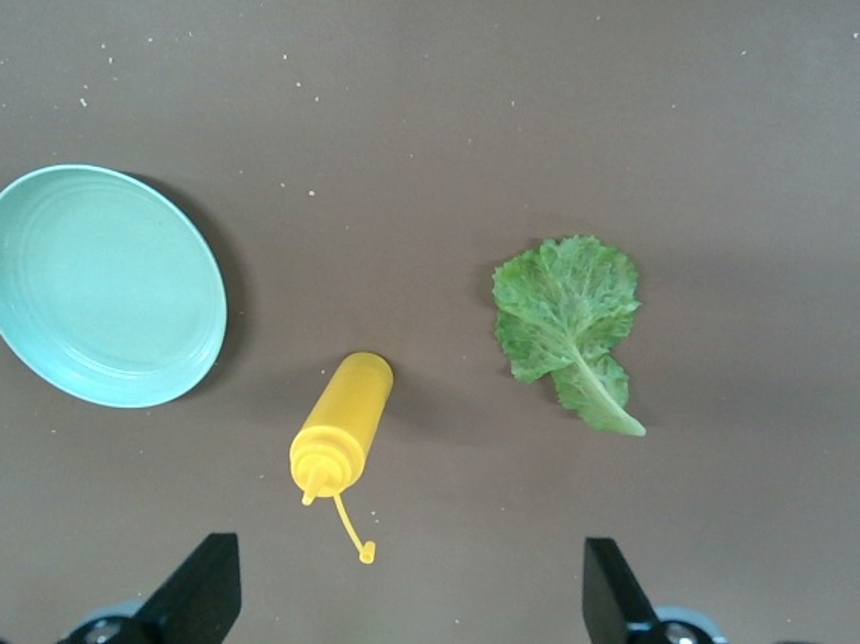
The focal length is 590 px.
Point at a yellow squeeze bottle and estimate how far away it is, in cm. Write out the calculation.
Pixel: (343, 428)
Edge pixels: (290, 449), (367, 457)
Size in pixels = √((367 − 290)² + (457 − 449)²) = 77 px
Physical size ≈ 4.9 cm
Distance = focal length × physical size / size in pixels = 590 × 4.9 / 77 = 37.5 cm
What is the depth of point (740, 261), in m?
0.45
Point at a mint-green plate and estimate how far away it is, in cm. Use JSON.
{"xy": [100, 285], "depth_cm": 47.9}
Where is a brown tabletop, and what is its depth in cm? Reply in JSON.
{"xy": [756, 153], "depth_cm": 42.1}
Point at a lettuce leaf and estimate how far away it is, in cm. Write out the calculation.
Pixel: (569, 325)
Edge pixels: (564, 239), (570, 411)
Size in pixels = √((570 − 564)² + (411 − 239)²) = 172 px
Physical size ≈ 14.0 cm
Distance = focal length × physical size / size in pixels = 590 × 14.0 / 172 = 48.0 cm
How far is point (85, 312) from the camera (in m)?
0.49
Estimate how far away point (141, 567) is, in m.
0.59
